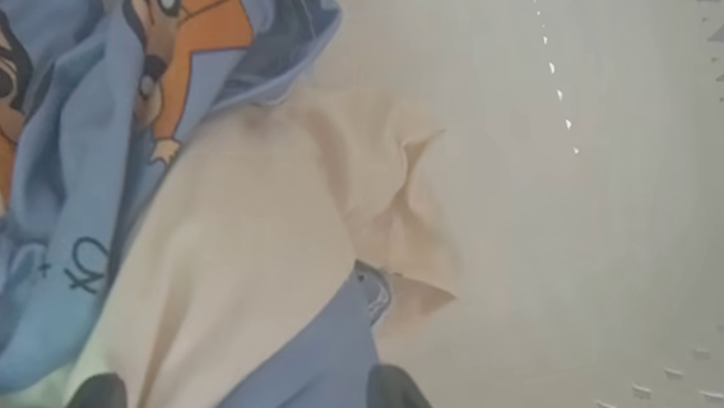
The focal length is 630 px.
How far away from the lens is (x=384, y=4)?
0.207 metres

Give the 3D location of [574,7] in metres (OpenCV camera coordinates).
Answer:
(0.064, -0.060, 0.212)

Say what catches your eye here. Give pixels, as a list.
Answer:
- clothes (200, 250)

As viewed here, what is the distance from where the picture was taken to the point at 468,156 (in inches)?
8.48

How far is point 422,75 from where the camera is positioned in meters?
0.211

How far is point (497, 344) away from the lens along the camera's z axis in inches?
8.75

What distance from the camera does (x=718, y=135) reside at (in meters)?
0.211

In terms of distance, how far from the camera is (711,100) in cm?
21.0

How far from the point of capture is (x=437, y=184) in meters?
0.216

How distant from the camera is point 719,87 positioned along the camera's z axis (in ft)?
0.684

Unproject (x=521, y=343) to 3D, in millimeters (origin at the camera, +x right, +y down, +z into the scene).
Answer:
(54, 49, 222)
